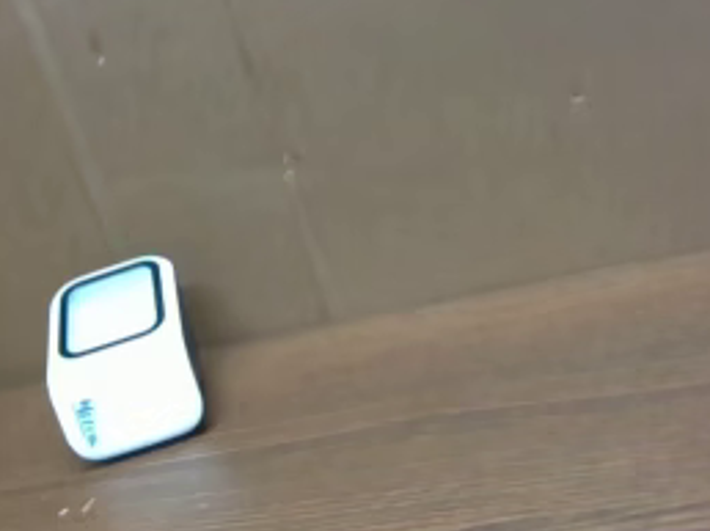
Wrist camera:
Query: Which side of the image should the white barcode scanner move toward to become horizontally centred?
Result: right
Query: Is the white barcode scanner wider than what fits between fingers that open to 200 mm?
Result: no
